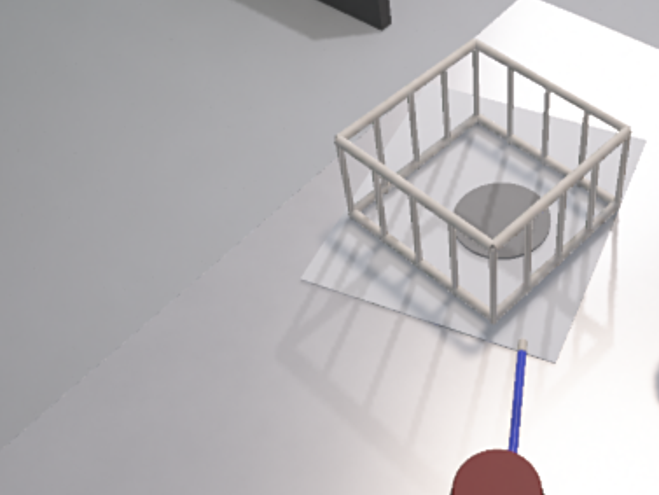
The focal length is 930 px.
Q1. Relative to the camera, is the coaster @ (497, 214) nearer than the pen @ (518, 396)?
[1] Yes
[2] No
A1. [2] No

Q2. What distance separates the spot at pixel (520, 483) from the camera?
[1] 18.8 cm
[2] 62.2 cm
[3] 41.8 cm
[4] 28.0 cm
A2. [2] 62.2 cm

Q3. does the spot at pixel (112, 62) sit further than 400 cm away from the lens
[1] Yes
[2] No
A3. [2] No

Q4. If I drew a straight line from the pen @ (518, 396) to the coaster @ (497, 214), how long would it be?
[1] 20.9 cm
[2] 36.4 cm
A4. [1] 20.9 cm

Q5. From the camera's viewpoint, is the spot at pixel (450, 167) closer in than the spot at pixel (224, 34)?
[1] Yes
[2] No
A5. [1] Yes

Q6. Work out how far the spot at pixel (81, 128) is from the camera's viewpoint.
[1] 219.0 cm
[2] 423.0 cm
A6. [1] 219.0 cm

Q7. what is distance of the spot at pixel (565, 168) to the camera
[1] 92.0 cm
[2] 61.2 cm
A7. [1] 92.0 cm

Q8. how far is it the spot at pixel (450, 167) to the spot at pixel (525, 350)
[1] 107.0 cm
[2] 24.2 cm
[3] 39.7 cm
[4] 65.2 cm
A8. [2] 24.2 cm

